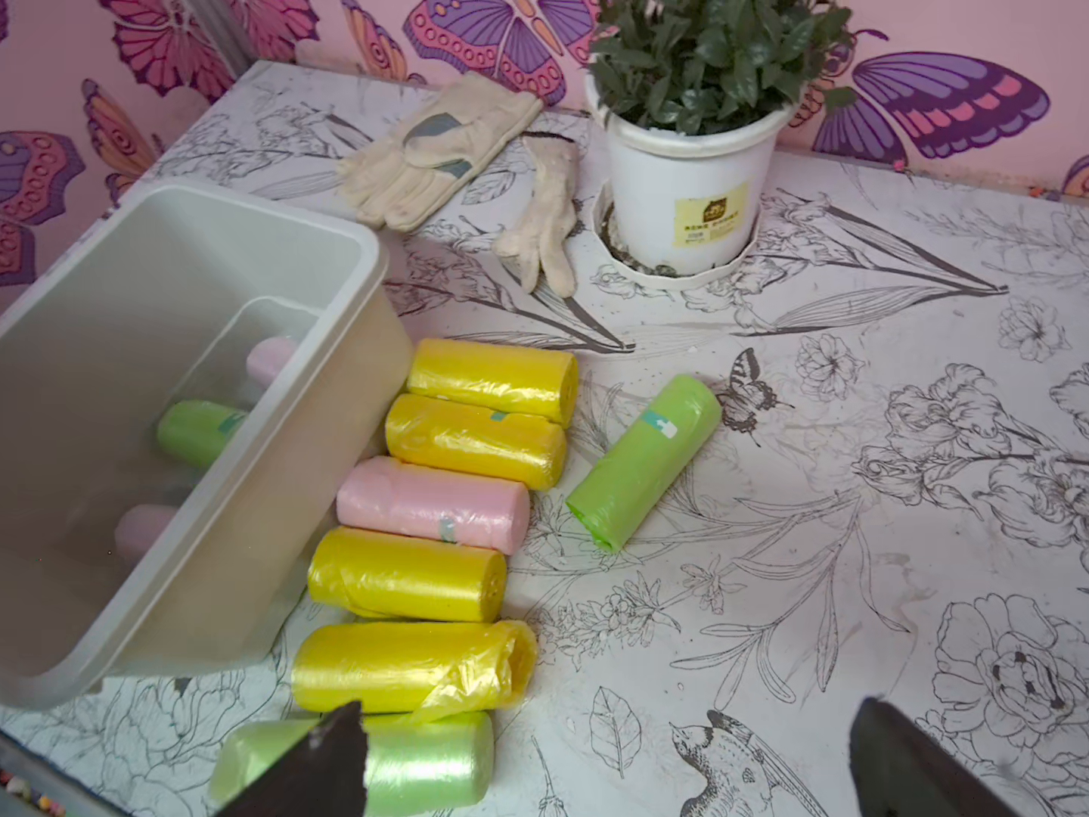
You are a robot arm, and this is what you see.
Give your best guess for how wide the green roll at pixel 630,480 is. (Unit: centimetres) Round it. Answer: 5 centimetres
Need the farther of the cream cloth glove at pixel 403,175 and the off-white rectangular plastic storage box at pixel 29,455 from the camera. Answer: the cream cloth glove
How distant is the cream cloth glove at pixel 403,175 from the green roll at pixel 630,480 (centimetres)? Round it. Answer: 44 centimetres
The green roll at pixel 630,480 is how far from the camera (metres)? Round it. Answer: 0.36 metres
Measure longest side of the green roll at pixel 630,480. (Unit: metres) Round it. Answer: 0.13 metres
